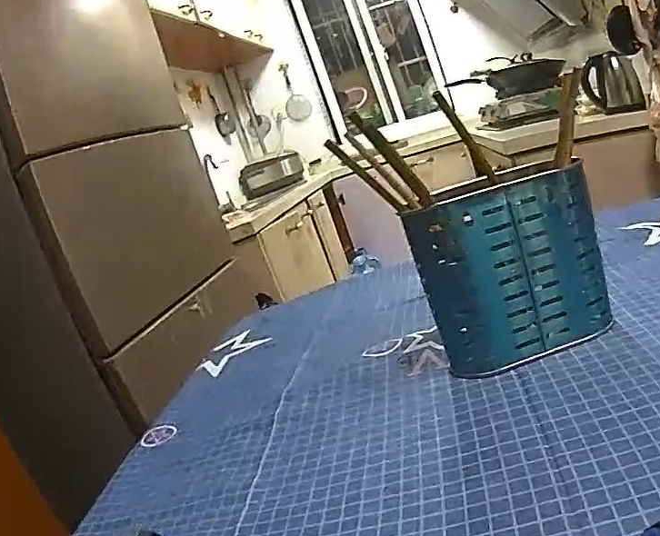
the spot at (267, 489) camera depth: 1.2 feet
the spot at (514, 481) camera depth: 0.9 feet
the spot at (612, 265) camera depth: 1.8 feet
